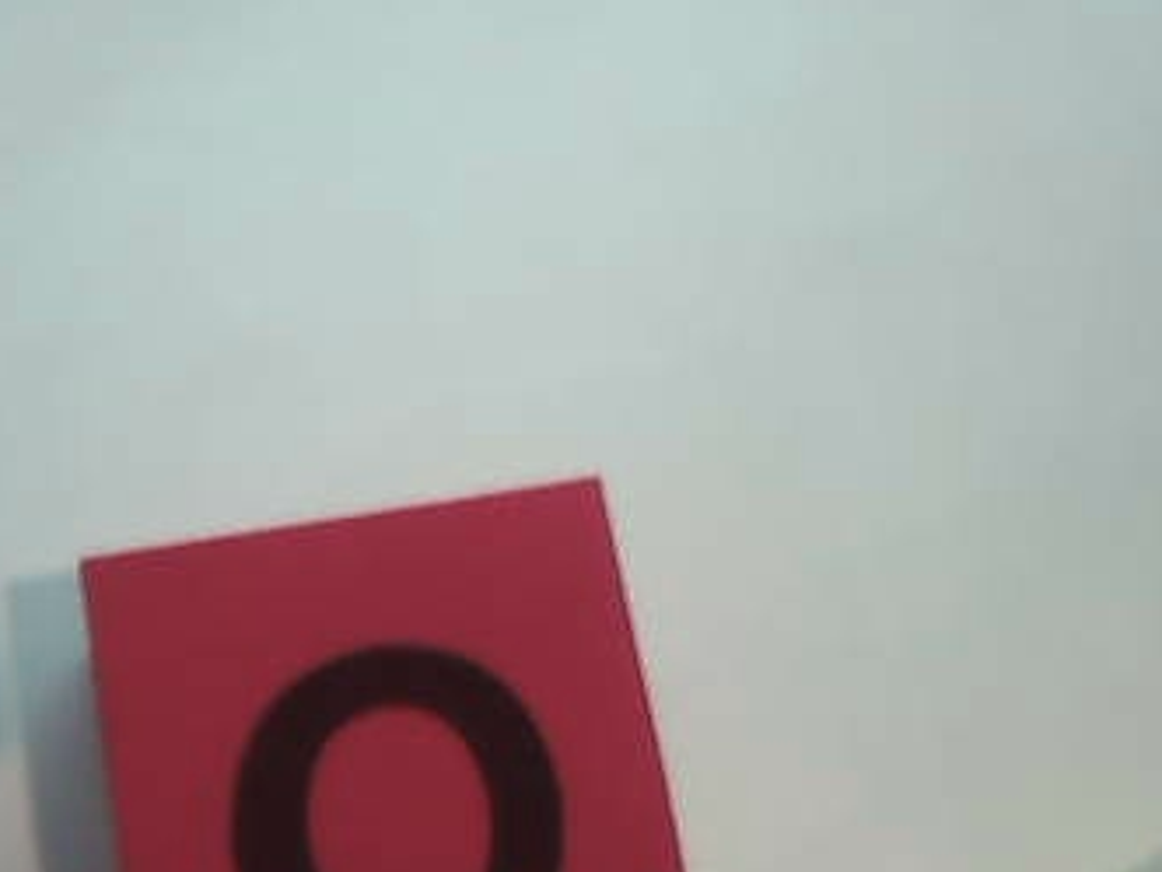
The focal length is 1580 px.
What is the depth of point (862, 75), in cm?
23.7
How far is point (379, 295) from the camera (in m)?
0.211
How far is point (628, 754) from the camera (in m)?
0.149
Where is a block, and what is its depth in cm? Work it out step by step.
Location: (400, 863)
Edge pixels: (119, 853), (661, 763)
Apparent size = √((661 − 119)² + (853 − 763)²) = 549 px
Real size ≈ 4.9 cm
Depth = focal length × real size / apparent size = 1580 × 4.9 / 549 = 14.1 cm
